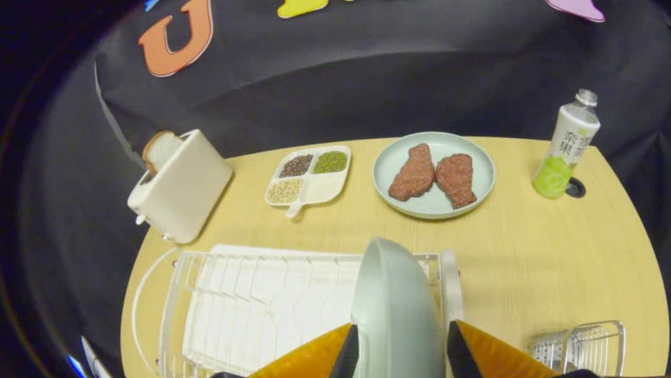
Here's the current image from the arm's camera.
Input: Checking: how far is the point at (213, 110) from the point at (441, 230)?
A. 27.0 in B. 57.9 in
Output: A. 27.0 in
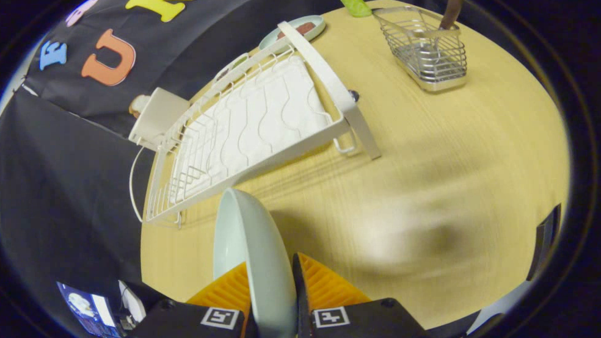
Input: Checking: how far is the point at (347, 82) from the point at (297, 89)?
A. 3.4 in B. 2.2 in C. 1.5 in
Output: A. 3.4 in
